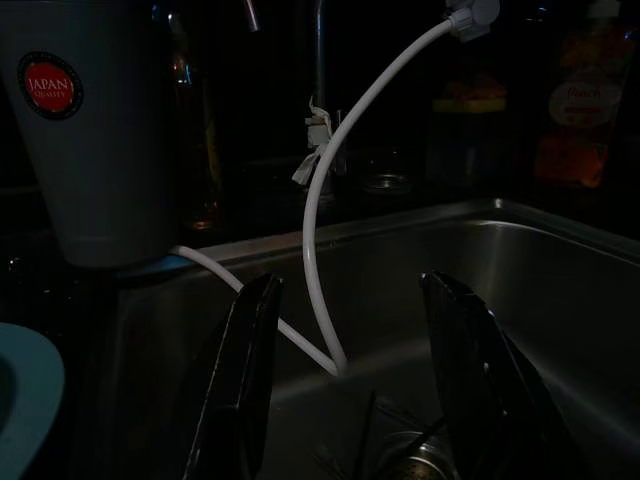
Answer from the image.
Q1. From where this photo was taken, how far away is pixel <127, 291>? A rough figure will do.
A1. 0.39 m

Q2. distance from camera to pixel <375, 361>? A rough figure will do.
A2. 0.54 m

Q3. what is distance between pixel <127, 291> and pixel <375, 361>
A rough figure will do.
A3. 0.32 m

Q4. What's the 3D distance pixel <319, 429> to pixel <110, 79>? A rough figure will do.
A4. 0.40 m

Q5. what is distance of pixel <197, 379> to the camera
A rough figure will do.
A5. 0.07 m

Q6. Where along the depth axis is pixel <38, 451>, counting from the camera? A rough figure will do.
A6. 0.19 m

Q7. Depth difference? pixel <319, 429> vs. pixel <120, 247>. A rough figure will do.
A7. 0.10 m

